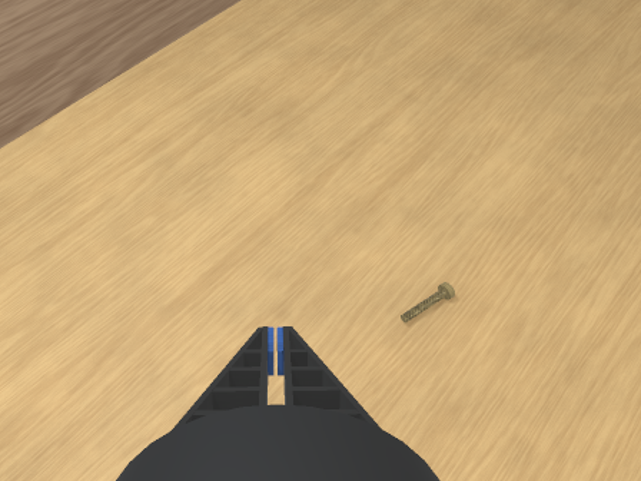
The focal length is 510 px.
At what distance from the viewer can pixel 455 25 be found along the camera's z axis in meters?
0.452

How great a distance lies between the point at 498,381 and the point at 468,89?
0.752 ft

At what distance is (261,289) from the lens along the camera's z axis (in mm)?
296

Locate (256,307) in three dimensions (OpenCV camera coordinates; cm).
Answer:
(-3.7, 3.8, 28.9)

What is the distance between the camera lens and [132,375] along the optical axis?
0.263 meters

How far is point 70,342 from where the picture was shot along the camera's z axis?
273 mm

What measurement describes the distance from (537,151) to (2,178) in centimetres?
37.0

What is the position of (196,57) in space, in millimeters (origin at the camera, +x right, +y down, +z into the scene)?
(-104, -152, 426)

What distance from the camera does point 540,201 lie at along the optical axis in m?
0.338

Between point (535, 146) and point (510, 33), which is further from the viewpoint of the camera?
point (510, 33)

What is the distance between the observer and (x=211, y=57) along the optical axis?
16.78 inches

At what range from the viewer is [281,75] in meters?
0.413

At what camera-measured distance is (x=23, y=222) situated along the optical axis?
12.66 inches

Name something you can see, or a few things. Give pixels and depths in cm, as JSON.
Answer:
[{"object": "bolt", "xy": [428, 302], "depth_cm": 28.5}]

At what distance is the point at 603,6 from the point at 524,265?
0.291 meters

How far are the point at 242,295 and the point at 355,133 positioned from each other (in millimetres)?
151
